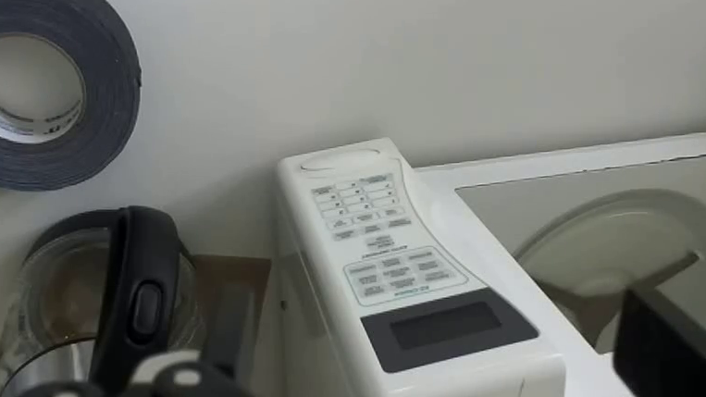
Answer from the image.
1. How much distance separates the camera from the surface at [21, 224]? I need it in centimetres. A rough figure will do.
55
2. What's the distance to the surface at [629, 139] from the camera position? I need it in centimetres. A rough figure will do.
67
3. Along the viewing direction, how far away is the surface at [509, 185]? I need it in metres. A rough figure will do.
0.60
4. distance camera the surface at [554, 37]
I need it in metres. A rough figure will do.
0.59
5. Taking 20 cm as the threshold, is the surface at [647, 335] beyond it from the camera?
No
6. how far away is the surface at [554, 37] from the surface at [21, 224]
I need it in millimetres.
472
